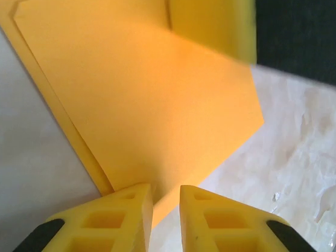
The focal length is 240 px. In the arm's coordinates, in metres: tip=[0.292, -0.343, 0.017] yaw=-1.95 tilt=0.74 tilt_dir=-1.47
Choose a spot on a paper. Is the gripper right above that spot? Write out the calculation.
Paper: at (148, 101)
Where the gripper would land: (157, 191)
Error right in the picture ≈ -0.004 m
Error up in the picture ≈ 0.037 m
Picture right, in the arm's axes = (cos(yaw), sin(yaw)) = (cos(-1.95), sin(-1.95)) = (-0.370, -0.929)
Picture up, in the arm's axes = (-sin(yaw), cos(yaw)) = (0.929, -0.370)
Move = error right × picture right + error up × picture up = -0.004 × (-0.370, -0.929) + 0.037 × (0.929, -0.370) = (0.036, -0.010) m
Goal = tip + move = (0.292, -0.343) + (0.036, -0.010) = (0.328, -0.353) m
Distance to move = √(0.036² + (-0.010)²) = 0.037 m
Lined up (within 0.02 m)? 0.037 ≥ 0.02, so no
